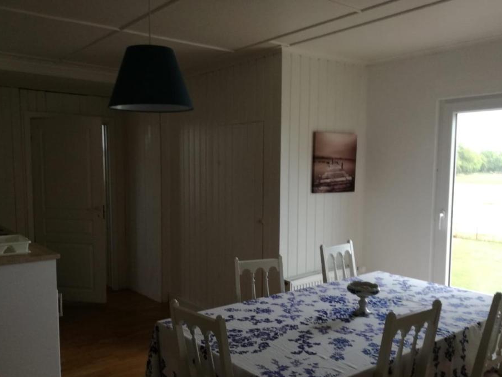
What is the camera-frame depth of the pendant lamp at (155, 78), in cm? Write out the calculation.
Opposite edges: (108, 104), (192, 104)
Physical span across the line of sight ≈ 34.8 cm
Span in the image = 192 - 108 = 84 px
Focal length ≈ 460 px
Distance from the camera = focal length · physical span / span in the image = 460 · 34.8 / 84 = 190.6 cm
